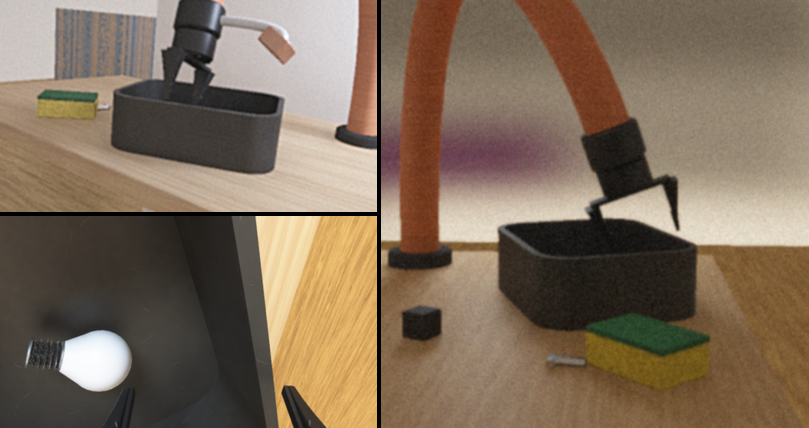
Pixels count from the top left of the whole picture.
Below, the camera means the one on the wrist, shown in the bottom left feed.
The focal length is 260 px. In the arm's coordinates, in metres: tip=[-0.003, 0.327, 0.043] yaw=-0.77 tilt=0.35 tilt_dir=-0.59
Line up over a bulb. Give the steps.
Bulb: pixel (85, 359)
Going straight down, the gripper lands at: (171, 322)
Offset right in the picture ≈ -0.056 m
Offset up in the picture ≈ 0.007 m, ignoring height (the point only appears below the landing spot because of the viewpoint)
Picture right, in the arm's axes = (cos(yaw), sin(yaw)) = (cos(-0.77), sin(-0.77)) = (0.718, -0.696)
Picture up, in the arm's axes = (-sin(yaw), cos(yaw)) = (0.696, 0.718)
Move = offset right × picture right + offset up × picture up = -0.056 × (0.718, -0.696) + 0.007 × (0.696, 0.718) = (-0.035, 0.044) m
Goal = tip + move = (-0.003, 0.327) + (-0.035, 0.044) = (-0.038, 0.371) m
Distance to move = √((-0.035)² + 0.044²) = 0.056 m
Lined up before moving (within 0.02 m)? 0.056 ≥ 0.02, so no
